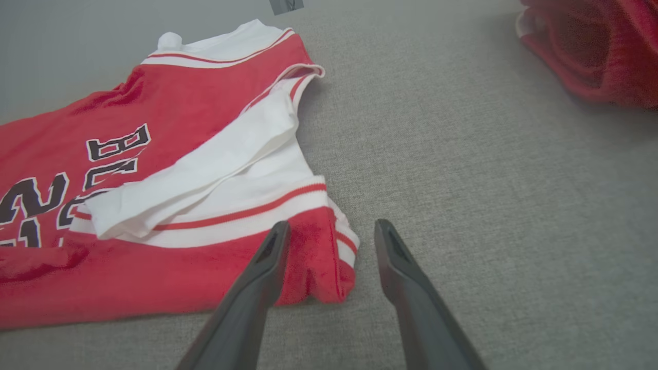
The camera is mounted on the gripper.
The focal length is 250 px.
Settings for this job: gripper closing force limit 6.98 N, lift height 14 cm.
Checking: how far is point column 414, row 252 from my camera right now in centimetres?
11.9 centimeters.

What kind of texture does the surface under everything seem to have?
It has a fine, woven, fabric-like texture with a speckled grey look.

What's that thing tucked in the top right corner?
A bunched-up piece of red fabric

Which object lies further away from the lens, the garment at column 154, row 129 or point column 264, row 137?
The garment at column 154, row 129.

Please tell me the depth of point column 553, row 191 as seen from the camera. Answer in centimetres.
12.1 centimeters.

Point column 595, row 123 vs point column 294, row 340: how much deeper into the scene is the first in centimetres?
2.1 centimeters.

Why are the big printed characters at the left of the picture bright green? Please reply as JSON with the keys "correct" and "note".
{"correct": false, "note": "The large printed characters at the left are black with white outlines, not green."}

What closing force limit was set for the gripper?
6.98 N

